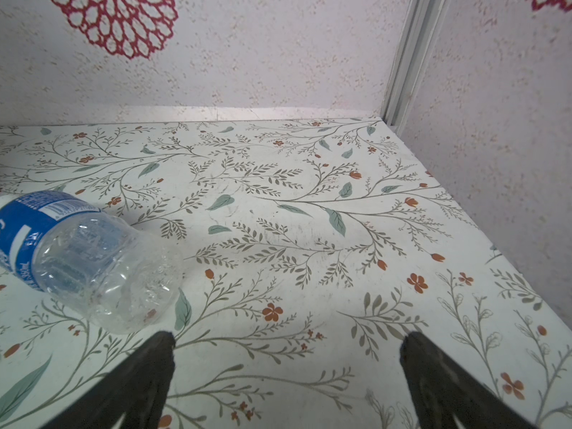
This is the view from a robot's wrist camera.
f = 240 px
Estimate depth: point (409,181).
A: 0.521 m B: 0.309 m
B

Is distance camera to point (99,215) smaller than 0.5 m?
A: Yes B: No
A

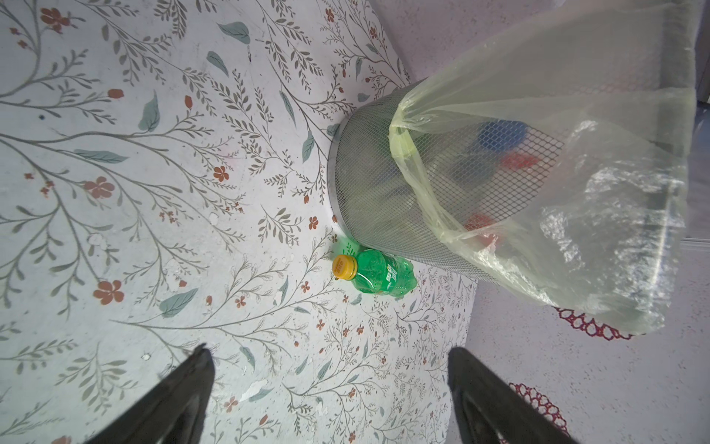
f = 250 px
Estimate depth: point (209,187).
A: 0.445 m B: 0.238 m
B

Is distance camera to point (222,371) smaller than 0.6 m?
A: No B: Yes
B

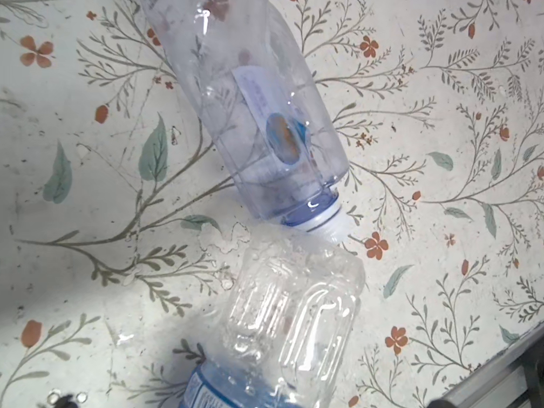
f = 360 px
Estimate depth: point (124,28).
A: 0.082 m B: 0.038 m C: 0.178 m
C

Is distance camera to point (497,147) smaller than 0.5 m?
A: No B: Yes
B

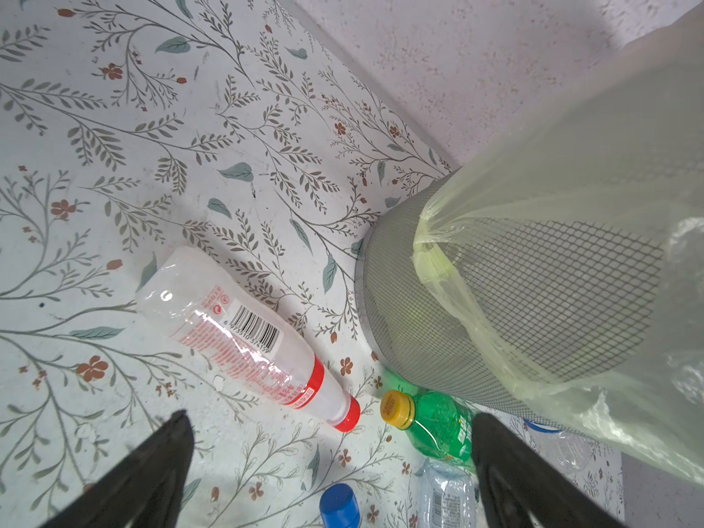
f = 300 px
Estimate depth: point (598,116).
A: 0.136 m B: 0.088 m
A

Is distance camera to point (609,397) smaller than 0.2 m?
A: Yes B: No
A

